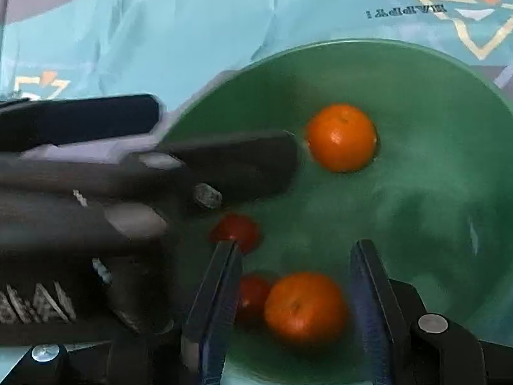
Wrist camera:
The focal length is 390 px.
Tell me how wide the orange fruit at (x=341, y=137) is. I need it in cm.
4.5
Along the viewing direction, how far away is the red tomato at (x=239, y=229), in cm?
23.5
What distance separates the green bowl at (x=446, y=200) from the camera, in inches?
8.9
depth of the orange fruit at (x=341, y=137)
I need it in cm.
24.9
